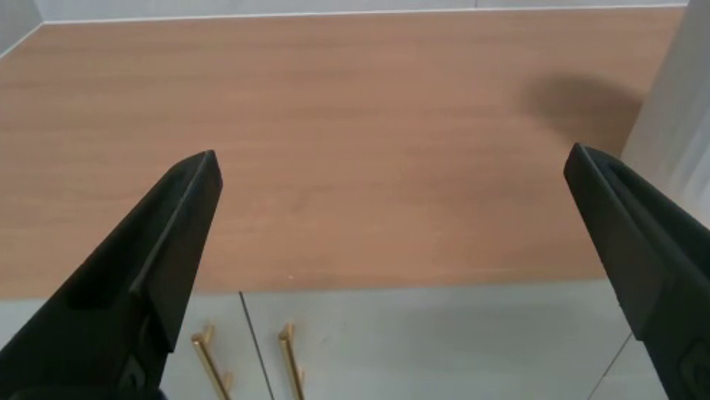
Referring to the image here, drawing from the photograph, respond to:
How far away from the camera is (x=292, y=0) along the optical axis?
31.86 inches

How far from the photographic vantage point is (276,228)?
0.43 meters

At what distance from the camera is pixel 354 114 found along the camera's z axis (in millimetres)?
569

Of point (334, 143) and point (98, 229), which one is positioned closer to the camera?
point (98, 229)

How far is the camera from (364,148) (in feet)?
1.69

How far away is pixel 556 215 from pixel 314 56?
429mm

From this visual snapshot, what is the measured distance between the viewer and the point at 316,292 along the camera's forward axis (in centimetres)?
38.3

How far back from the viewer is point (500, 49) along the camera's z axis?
70.7cm

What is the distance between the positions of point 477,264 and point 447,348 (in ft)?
0.45

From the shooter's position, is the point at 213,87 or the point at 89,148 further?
the point at 213,87

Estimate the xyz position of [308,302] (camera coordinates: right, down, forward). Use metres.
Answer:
(-0.042, 0.090, 0.411)

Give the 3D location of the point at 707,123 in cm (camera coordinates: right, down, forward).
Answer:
(28.3, -6.2, 36.5)

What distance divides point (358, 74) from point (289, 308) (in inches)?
14.39

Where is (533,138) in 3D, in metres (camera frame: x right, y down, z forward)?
(0.203, -0.070, 0.526)

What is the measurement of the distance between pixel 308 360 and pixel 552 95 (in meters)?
0.44

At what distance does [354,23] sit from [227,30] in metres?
0.21

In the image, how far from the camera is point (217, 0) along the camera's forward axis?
80.4 cm

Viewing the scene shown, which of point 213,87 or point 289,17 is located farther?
point 289,17

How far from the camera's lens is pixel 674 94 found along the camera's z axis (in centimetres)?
38.1

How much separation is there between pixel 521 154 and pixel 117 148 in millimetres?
451

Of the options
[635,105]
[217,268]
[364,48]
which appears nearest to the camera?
[217,268]

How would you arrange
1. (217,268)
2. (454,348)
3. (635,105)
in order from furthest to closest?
1. (635,105)
2. (454,348)
3. (217,268)

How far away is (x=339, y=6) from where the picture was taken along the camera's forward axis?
2.696 feet
